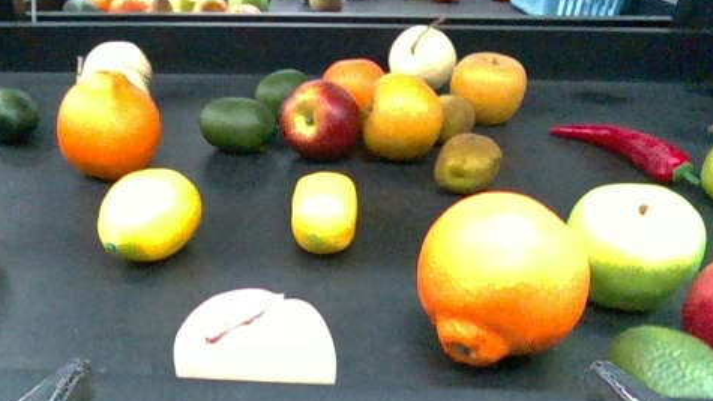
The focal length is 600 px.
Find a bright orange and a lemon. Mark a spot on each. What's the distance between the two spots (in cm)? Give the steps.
Bright orange: at (502, 265), depth ≈ 31.4 cm
Lemon: at (152, 212), depth ≈ 44.0 cm
Offset across the image ≈ 21.4 cm
Depth offset = 44.0 - 31.4 = 12.6 cm
Straight-line distance = sqrt(offset across the image^2 + depth offset^2) = sqrt(21.4^2 + 12.6^2) = 24.8 cm
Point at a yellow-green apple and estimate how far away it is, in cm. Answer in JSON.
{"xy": [641, 233], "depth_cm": 36.6}
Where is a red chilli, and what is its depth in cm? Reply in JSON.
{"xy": [662, 159], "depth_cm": 57.9}
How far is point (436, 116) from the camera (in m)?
0.607
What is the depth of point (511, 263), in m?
0.313
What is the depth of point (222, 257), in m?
0.466
